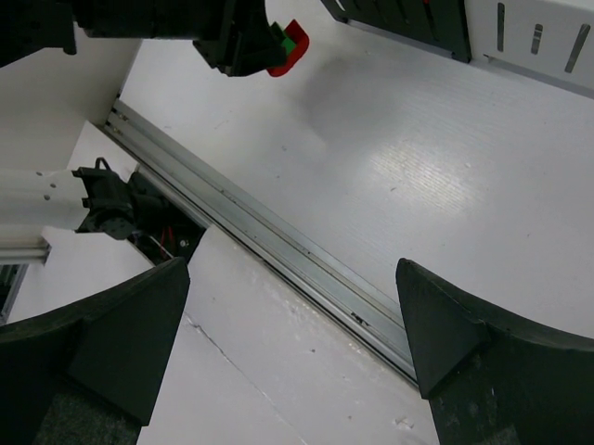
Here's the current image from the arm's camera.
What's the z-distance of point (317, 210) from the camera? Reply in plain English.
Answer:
About 47.2 cm from the camera.
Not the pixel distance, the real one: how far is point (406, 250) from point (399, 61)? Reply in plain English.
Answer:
approx 22.5 cm
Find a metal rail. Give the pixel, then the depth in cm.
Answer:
(279, 246), 50.4 cm
